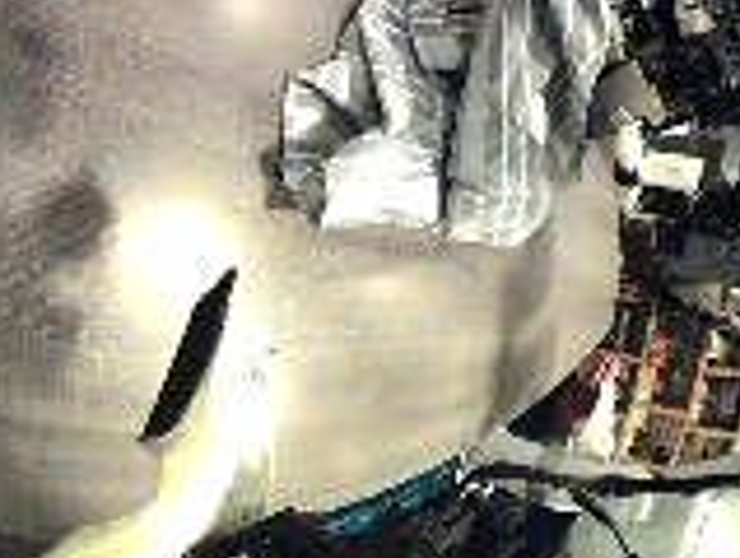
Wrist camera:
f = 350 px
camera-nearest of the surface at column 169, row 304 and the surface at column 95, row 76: The surface at column 95, row 76.
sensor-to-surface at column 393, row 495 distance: 51 cm.
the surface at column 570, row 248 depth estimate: 57 cm.
